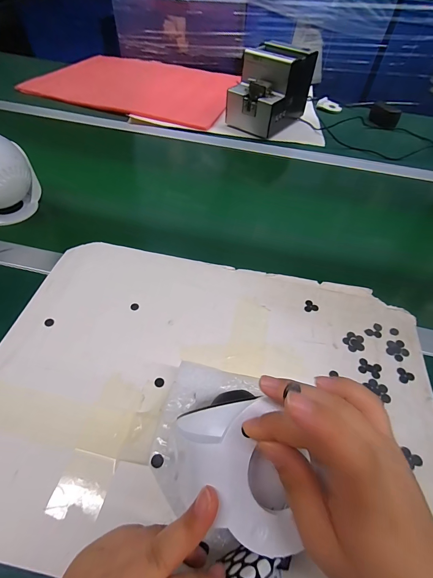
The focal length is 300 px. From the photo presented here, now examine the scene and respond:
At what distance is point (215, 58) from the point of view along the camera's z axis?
3.132 feet

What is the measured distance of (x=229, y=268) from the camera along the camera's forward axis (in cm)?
43.4

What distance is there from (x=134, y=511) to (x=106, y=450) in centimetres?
5.8

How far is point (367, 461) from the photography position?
117 millimetres

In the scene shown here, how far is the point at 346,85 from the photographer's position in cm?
94.2

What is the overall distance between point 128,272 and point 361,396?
0.330 meters

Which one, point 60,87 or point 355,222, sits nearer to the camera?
point 60,87

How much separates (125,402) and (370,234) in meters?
1.201

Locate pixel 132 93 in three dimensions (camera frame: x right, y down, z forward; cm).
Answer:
(-24.4, -56.8, 86.4)

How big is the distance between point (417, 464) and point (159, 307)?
32.3 cm

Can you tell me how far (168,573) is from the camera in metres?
0.151

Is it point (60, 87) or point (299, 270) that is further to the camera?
point (299, 270)

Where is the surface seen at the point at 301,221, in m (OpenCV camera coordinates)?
(0.351, -0.280, 1.225)

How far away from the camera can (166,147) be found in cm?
117.3

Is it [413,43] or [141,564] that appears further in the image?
[413,43]

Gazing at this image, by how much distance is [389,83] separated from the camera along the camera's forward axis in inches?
36.41

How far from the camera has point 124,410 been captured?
11.98 inches

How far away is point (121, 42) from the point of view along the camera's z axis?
38.03 inches

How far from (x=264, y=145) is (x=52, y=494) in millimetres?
738

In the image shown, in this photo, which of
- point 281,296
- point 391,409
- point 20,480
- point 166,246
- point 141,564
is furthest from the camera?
point 166,246

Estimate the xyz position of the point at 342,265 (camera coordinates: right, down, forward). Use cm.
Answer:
(54.0, -10.0, 127.3)

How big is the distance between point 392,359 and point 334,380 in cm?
23.4

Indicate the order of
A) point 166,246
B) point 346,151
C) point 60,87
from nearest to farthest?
point 346,151
point 60,87
point 166,246
